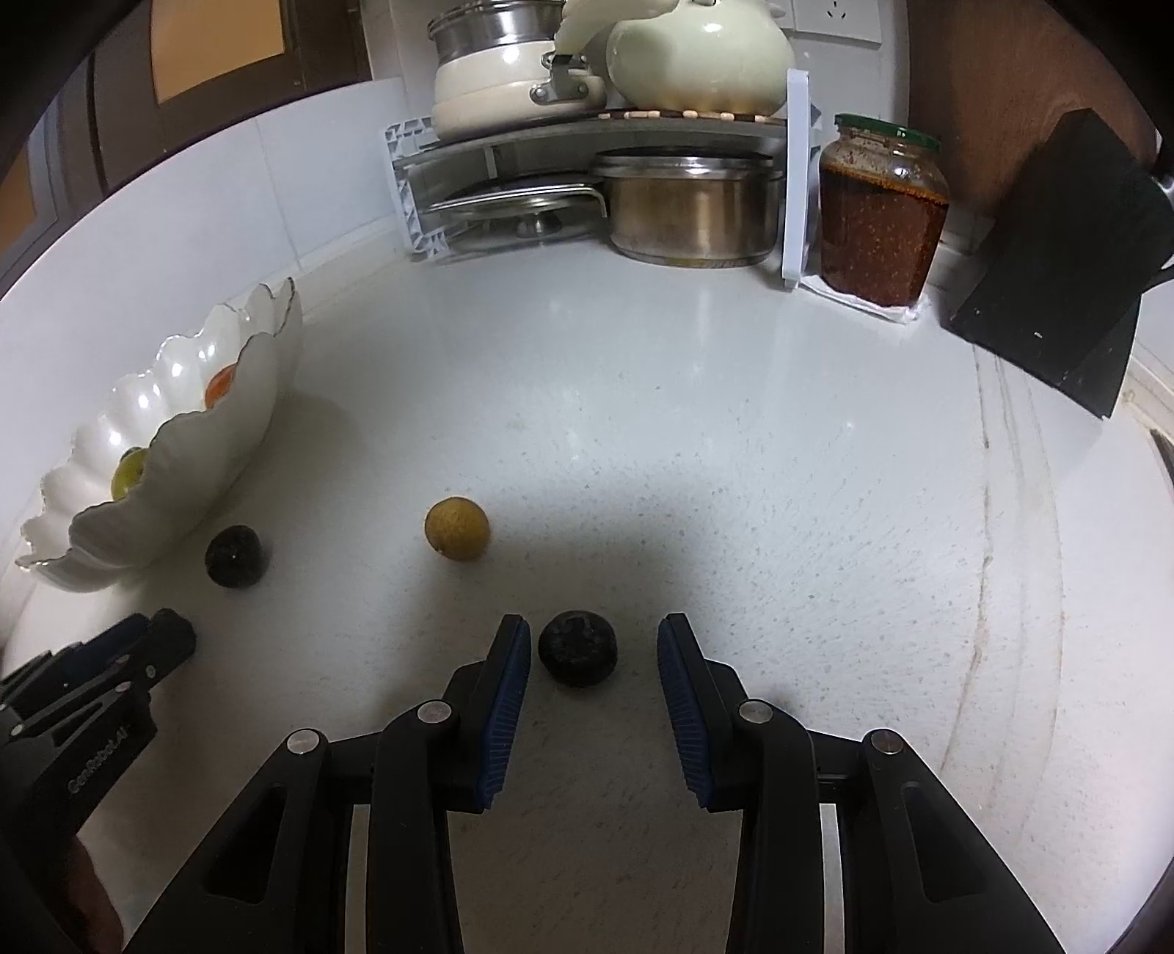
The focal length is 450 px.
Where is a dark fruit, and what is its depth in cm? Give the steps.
Location: (577, 643)
Edges: (577, 610), (577, 687)
Span in pixels = 687 - 610 = 77 px
Real span ≈ 2.1 cm
Depth = focal length · real span / span in pixels = 450 · 2.1 / 77 = 12.3 cm
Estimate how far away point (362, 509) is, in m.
0.178
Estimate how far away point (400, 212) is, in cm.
37.2
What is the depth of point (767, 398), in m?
0.202
